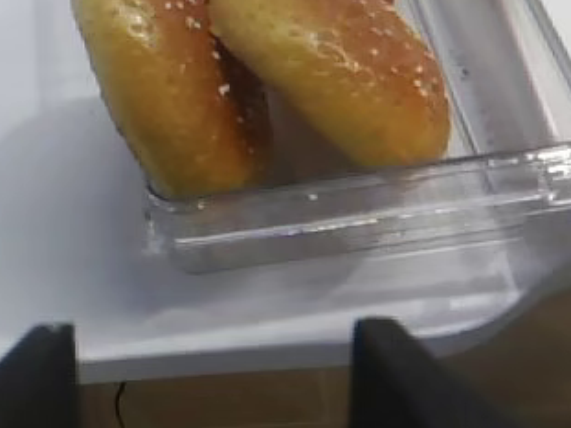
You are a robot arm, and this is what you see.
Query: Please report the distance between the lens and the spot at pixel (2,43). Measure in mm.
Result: 341 mm.
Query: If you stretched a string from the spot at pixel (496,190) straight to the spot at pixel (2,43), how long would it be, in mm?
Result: 196 mm.
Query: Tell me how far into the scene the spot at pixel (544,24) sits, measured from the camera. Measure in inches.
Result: 11.5 in.
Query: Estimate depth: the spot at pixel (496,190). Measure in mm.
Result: 263 mm.
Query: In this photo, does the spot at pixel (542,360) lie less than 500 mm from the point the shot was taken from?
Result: No.
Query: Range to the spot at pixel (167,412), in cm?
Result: 111.5 cm.
